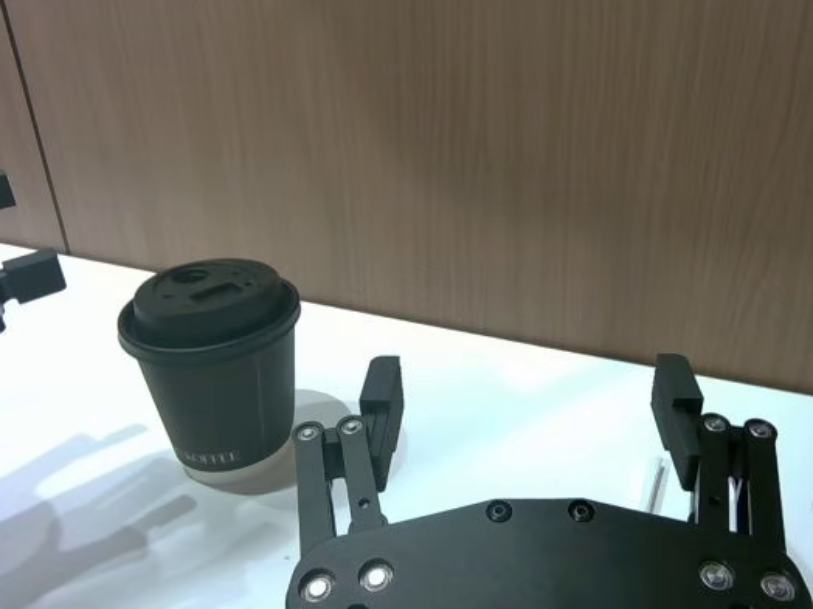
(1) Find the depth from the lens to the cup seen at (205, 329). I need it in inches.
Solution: The distance between the lens and the cup seen at (205, 329) is 11.6 in.
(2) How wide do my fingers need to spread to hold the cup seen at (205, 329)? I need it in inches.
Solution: A gripper closing on the cup seen at (205, 329) needs an opening of about 3.0 in.
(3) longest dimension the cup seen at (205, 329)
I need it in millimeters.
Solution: The physical length of the cup seen at (205, 329) comes to roughly 124 mm.
